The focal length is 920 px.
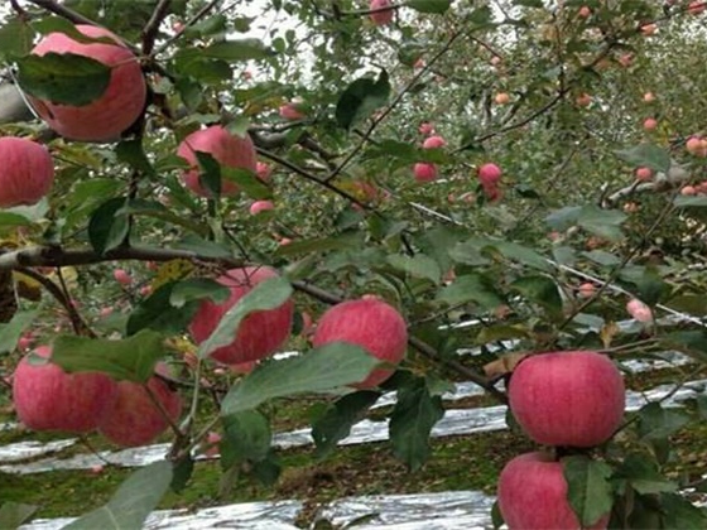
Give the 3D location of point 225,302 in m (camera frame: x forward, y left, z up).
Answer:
(0.69, 0.10, -0.03)

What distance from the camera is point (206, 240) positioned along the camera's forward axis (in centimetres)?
72

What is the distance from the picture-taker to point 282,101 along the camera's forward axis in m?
0.91

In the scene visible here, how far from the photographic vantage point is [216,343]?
513 mm

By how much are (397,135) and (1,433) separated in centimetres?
273

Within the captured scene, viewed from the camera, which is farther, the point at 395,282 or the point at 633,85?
the point at 633,85

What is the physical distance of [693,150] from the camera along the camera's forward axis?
7.28 feet

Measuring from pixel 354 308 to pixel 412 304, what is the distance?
0.59ft

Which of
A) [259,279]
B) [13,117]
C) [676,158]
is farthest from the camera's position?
[676,158]

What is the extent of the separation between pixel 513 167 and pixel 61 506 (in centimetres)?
178

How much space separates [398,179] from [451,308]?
2.26 feet

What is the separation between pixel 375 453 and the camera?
126 inches

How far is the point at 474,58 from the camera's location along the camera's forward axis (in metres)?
3.24

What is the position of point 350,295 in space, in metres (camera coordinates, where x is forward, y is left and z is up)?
(1.01, 0.00, -0.03)

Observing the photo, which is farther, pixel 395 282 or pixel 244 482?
pixel 244 482

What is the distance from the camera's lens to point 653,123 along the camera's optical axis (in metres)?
3.33

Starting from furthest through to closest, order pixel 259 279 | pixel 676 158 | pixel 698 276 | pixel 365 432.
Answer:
pixel 365 432
pixel 676 158
pixel 698 276
pixel 259 279

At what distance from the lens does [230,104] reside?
49.0 inches

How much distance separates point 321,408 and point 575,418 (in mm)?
328

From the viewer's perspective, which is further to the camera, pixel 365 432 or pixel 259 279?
pixel 365 432

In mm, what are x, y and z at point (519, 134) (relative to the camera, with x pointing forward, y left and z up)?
(2777, -497, 391)

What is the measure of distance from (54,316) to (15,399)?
0.19 meters

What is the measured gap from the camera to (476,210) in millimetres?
1923
